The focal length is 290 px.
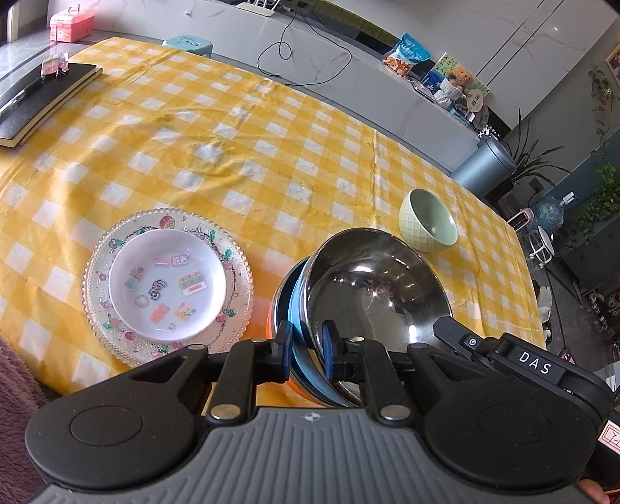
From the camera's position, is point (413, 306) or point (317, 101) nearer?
point (413, 306)

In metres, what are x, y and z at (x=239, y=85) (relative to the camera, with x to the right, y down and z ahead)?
(-0.123, -0.297, 0.422)

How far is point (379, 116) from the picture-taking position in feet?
4.658

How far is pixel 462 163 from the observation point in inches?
58.83

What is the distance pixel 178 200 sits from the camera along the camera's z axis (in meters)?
0.269

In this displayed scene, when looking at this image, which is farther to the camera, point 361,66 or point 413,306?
point 361,66

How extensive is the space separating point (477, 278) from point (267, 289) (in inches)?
14.63

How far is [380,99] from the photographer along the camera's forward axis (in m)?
1.336

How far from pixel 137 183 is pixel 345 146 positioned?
12.82 inches

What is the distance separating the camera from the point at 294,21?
3.657 feet

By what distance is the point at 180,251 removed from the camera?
22.7cm

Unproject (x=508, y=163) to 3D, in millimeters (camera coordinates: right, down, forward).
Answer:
(1075, -518, 1241)

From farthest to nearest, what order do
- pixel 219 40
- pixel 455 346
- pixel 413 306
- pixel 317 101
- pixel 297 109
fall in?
pixel 219 40, pixel 317 101, pixel 297 109, pixel 413 306, pixel 455 346

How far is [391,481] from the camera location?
39 mm

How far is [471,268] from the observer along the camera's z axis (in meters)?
0.446

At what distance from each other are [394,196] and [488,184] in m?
1.333

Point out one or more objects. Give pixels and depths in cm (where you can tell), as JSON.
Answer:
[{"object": "small white plate", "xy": [167, 283], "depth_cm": 21.1}, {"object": "teal stool", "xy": [188, 44], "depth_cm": 91.1}, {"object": "pen", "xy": [14, 100]}, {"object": "shiny steel bowl", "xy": [372, 287], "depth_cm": 19.9}, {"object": "blue bowl", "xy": [299, 310], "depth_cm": 14.1}, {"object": "yellow checked tablecloth", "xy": [233, 136], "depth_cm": 35.0}]

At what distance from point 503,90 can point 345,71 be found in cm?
103.5
